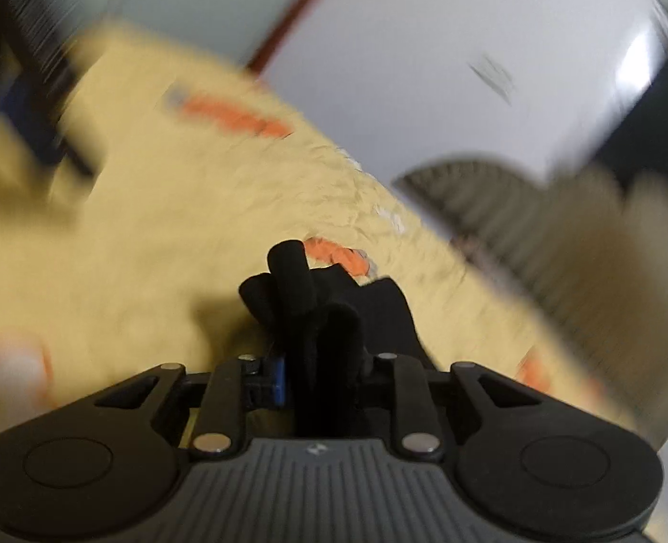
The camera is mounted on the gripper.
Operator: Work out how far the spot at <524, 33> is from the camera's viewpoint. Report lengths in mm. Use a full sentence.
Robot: The z-distance from the camera to the spot at <524, 33> is 958 millimeters.
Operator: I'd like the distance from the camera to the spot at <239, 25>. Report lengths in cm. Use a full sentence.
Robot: The depth of the spot at <239, 25> is 102.6 centimeters.
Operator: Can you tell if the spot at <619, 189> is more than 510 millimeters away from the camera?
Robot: Yes.
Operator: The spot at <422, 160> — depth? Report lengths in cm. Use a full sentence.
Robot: The spot at <422, 160> lies at roughly 122.0 centimeters from the camera.
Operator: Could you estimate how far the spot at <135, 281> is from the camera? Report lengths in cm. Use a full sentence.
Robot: The spot at <135, 281> is at a depth of 16.3 centimeters.
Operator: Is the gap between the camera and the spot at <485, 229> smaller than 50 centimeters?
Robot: No.
